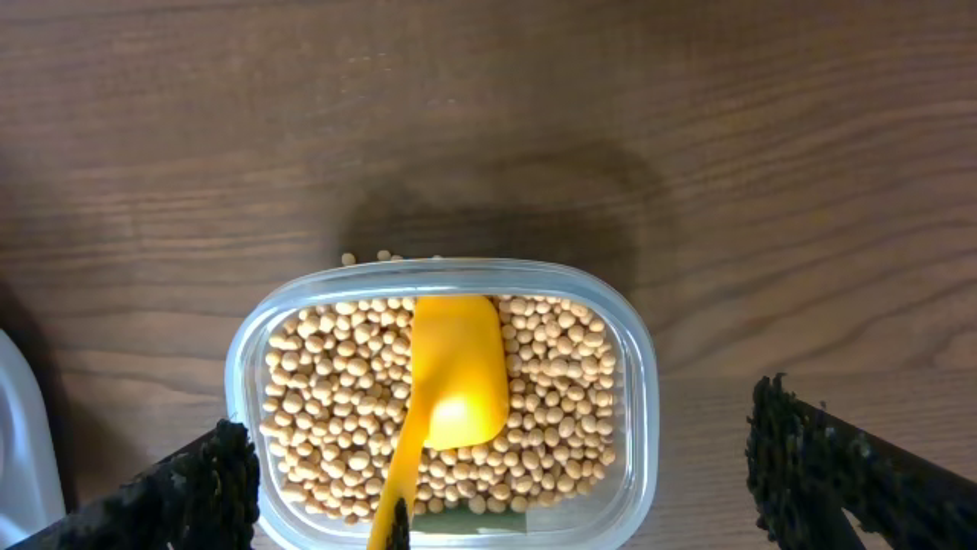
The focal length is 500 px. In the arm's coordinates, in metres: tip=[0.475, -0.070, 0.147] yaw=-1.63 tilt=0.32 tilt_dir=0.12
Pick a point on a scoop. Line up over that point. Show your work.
Scoop: at (460, 391)
Going straight down, the gripper lands at: (499, 330)
Error right in the picture ≈ -0.014 m
Error up in the picture ≈ -0.019 m
Picture right, in the arm's axes = (cos(yaw), sin(yaw)) = (cos(-1.63), sin(-1.63)) = (-0.059, -0.998)
Picture up, in the arm's axes = (-sin(yaw), cos(yaw)) = (0.998, -0.059)
Move = error right × picture right + error up × picture up = -0.014 × (-0.059, -0.998) + (-0.019) × (0.998, -0.059) = (-0.018, 0.015) m
Goal = tip + move = (0.475, -0.070) + (-0.018, 0.015) = (0.457, -0.055) m
Distance to move = √((-0.018)² + 0.015²) = 0.023 m
Already lined up (within 0.02 m)? 0.023 ≥ 0.02, so no
